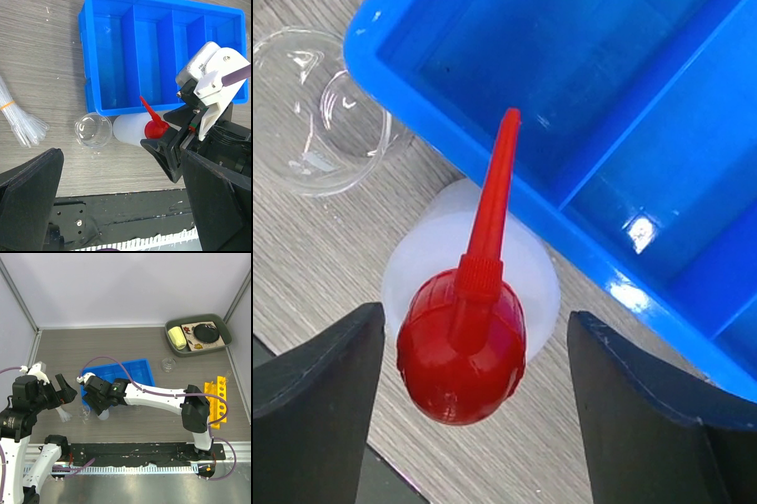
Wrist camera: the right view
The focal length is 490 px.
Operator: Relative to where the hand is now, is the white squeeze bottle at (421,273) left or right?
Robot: left
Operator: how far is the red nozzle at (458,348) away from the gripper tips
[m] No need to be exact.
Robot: approximately 0.04 metres
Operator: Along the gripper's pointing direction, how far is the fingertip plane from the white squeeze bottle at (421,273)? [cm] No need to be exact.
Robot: approximately 1 centimetre
